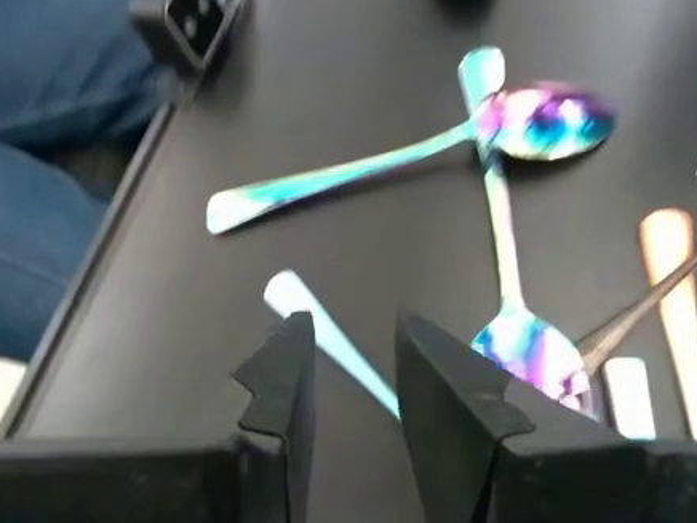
**Question:** Camera-to-point at (344, 394) range? Tell me briefly.
**Answer:** Roughly 0.226 m from the viewpoint.

**Question:** Need depth of the point at (7, 171) from the camera. Tell me briefly.
**Answer:** It's roughly 0.450 m from the lens.

**Question:** What depth does the camera see the point at (657, 51) at? Tell me briefly.
**Answer:** Approximately 0.268 m.

**Question:** Can you tell how far the point at (200, 144) is from the camera? Tell me briefly.
**Answer:** It's roughly 0.291 m from the lens.

**Question:** Checking: how far is the point at (326, 122) from my camera right now? Tell me briefly.
**Answer:** 0.283 m or so.

**Question:** Please tell me the depth of the point at (513, 77) as seen from the camera. Tell me briefly.
**Answer:** Somewhere near 0.276 m.

**Question:** Please report the distance between the lens and the point at (326, 139). Tell me briefly.
**Answer:** The point at (326, 139) sits about 0.278 m away.

**Question:** How far do you reckon the point at (657, 51) is from the point at (326, 139)? Tell me briefly.
**Answer:** Roughly 0.169 m.

